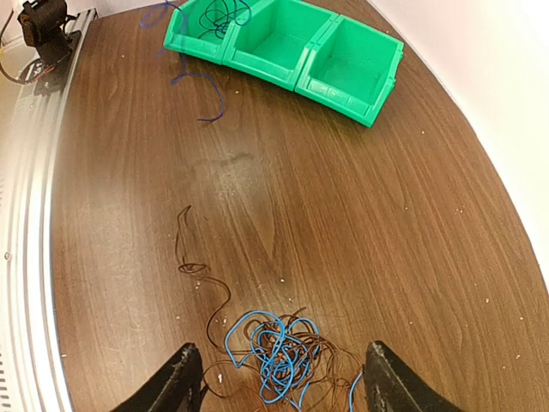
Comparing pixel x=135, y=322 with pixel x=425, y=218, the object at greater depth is pixel x=425, y=218.
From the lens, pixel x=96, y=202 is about 12.5 inches away.
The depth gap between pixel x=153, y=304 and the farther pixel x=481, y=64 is 5.3 inches.
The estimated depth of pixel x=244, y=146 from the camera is 14.8 inches.
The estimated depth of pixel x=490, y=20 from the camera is 14.0 inches.
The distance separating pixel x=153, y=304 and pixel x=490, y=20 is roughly 27.0 inches.
